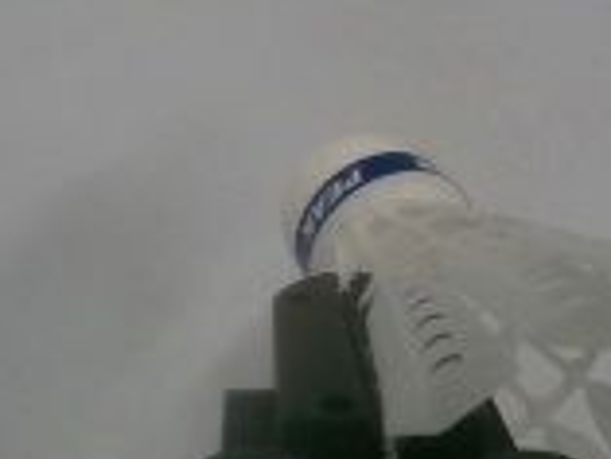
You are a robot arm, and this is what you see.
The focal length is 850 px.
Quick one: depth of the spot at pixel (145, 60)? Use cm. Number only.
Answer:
19.0
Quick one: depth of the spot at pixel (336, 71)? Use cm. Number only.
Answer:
21.2
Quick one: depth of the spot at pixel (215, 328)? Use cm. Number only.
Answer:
16.3
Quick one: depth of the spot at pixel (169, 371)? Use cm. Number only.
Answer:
15.5
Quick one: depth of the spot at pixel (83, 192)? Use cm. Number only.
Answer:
16.7
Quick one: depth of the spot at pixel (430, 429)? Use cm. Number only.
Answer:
8.0
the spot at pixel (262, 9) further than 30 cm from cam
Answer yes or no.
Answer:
No
